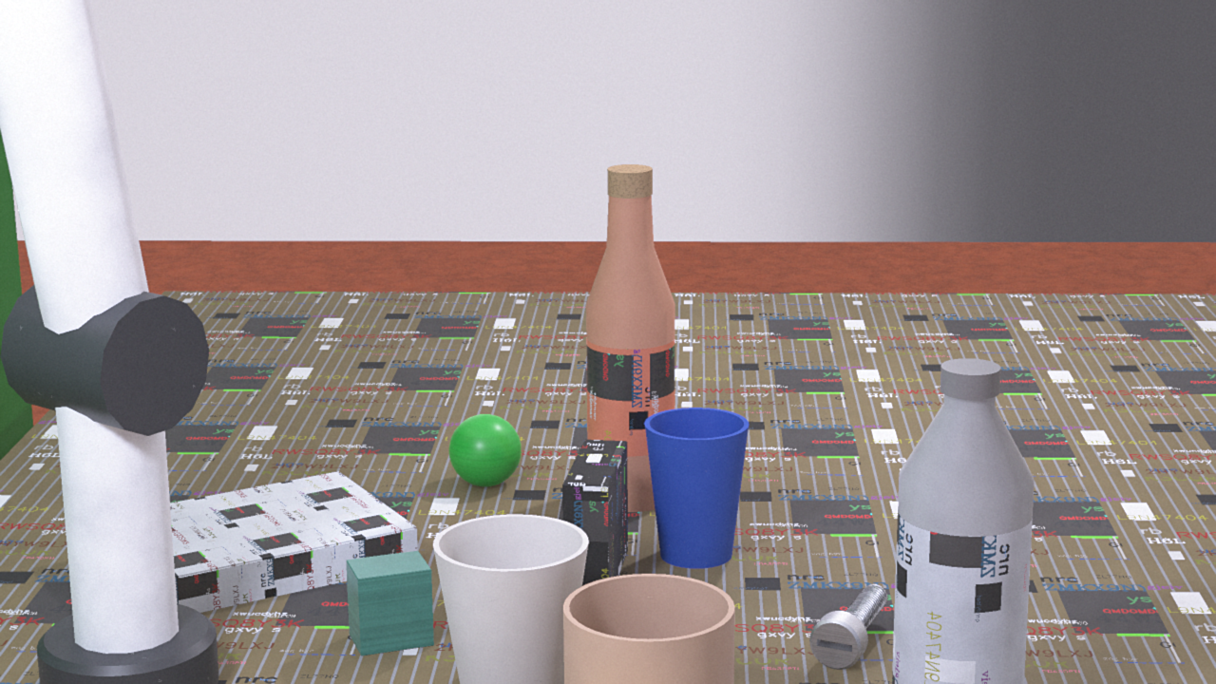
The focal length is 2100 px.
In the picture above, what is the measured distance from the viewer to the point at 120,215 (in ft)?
3.508

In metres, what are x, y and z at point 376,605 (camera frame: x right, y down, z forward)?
(-0.132, 0.150, 1.201)

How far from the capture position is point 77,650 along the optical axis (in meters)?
1.132

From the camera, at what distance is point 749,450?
155.0 cm

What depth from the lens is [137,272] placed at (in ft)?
3.563

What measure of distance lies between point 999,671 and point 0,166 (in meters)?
1.223

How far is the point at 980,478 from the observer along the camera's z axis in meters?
1.056

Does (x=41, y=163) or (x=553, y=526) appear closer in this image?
(x=41, y=163)

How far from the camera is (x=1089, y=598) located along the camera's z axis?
1.280 m

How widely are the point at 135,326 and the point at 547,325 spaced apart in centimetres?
83.6

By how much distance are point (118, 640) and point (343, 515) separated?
0.249 m

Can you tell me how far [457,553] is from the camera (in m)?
1.169

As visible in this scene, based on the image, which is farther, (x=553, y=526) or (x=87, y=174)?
(x=553, y=526)

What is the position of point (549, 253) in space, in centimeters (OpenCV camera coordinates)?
(-15.6, -23.7, 561.5)

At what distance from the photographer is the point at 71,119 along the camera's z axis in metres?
1.037

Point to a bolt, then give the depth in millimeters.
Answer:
(846, 630), 1173 millimeters

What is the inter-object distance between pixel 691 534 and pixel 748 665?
0.147m

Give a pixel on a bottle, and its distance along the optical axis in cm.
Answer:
[963, 541], 106.0 cm

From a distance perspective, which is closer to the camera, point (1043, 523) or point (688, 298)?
point (1043, 523)
